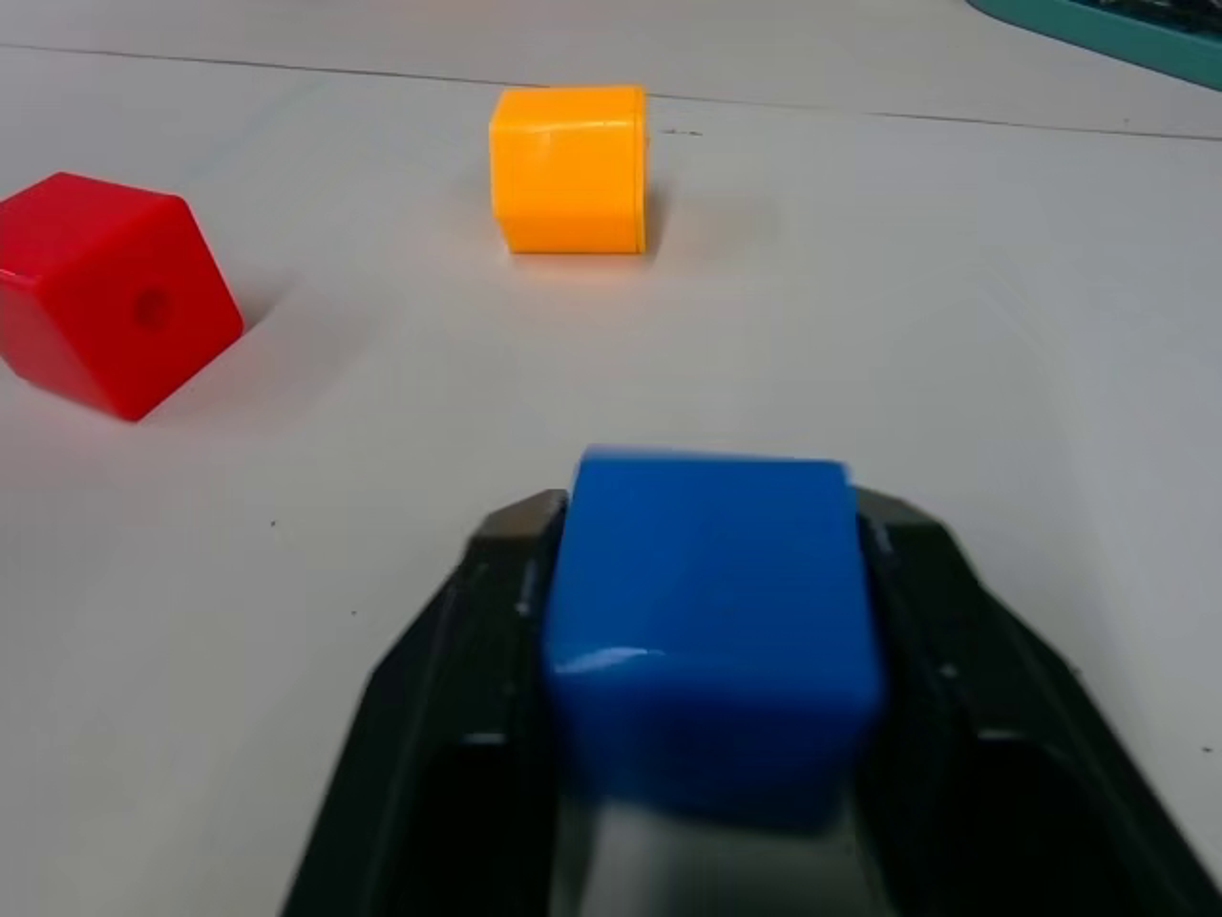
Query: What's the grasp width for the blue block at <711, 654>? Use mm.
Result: Maybe 28 mm.
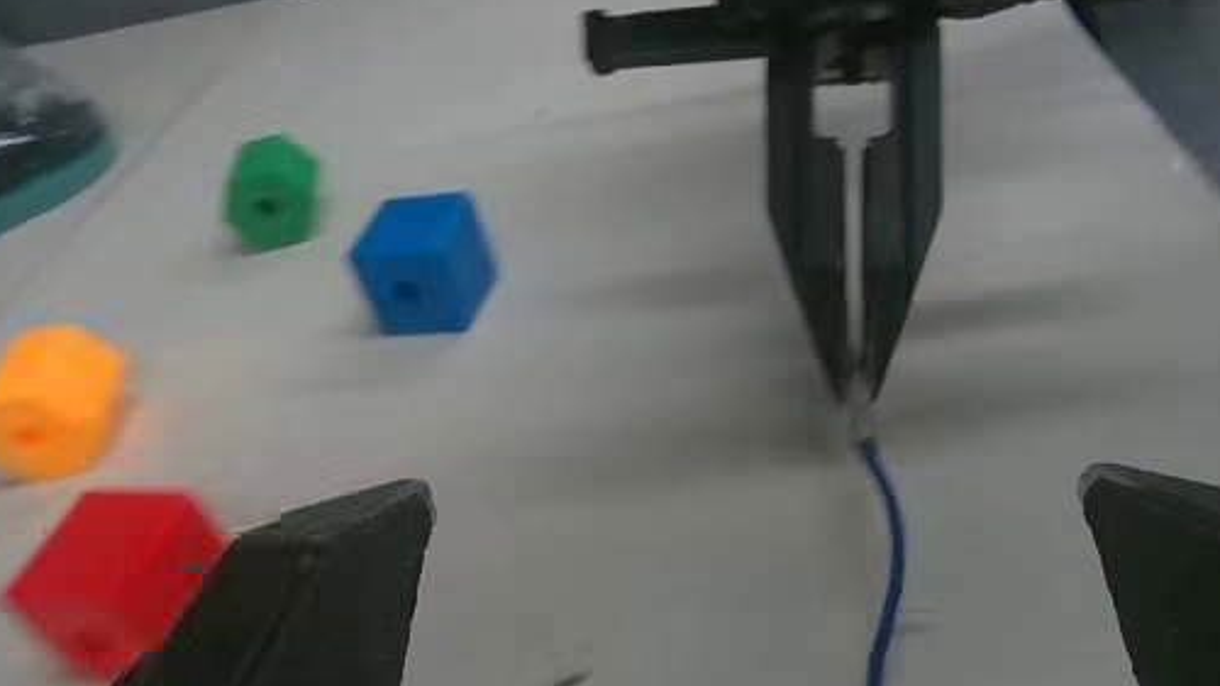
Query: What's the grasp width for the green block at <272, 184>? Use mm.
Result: Maybe 28 mm.
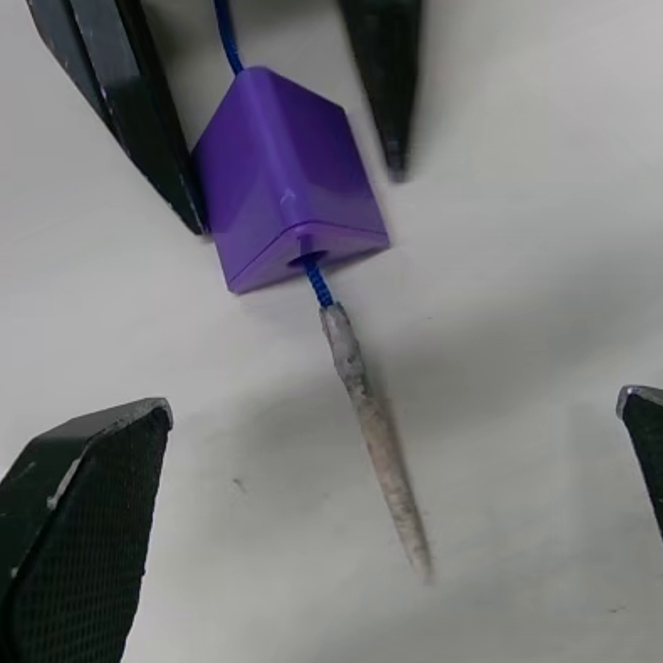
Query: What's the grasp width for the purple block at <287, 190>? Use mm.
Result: Maybe 30 mm.
